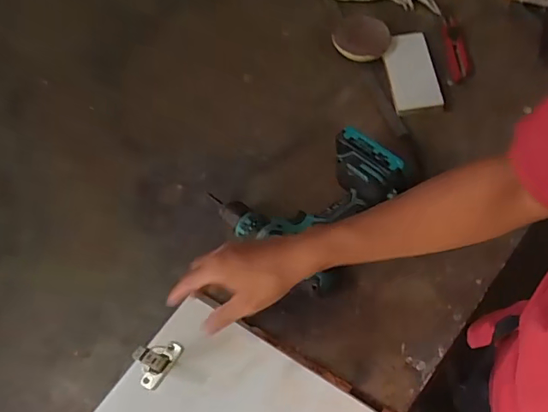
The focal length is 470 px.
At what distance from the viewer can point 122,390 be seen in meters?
0.593

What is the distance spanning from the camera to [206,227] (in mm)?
699

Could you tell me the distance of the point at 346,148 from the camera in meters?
0.663

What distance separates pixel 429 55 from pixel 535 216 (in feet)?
1.434

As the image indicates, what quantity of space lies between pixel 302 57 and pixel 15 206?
1.550 feet

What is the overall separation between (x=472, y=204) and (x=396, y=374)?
25.2 cm

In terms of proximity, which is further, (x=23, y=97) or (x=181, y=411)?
(x=23, y=97)

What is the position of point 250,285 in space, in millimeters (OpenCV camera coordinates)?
(-20, 82, 492)

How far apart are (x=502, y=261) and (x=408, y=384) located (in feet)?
0.695

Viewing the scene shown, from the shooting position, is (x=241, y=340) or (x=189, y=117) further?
(x=189, y=117)

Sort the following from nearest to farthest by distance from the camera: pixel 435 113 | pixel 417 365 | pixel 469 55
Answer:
pixel 417 365 < pixel 435 113 < pixel 469 55

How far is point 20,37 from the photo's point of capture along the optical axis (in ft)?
3.138

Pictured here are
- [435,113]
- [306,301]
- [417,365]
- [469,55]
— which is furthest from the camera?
[469,55]

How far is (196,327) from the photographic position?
625 mm

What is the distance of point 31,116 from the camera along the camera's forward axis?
85.9 cm

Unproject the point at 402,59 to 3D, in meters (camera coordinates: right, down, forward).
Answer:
(0.218, -0.239, 0.792)

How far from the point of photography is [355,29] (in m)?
0.814

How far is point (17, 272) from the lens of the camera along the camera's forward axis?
28.43 inches

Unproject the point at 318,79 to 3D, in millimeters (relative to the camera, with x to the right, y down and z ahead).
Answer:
(80, -202, 808)

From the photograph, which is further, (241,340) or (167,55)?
(167,55)

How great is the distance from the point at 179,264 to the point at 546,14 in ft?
2.363

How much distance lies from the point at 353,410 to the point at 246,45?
0.596 metres

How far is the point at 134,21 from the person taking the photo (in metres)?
0.939
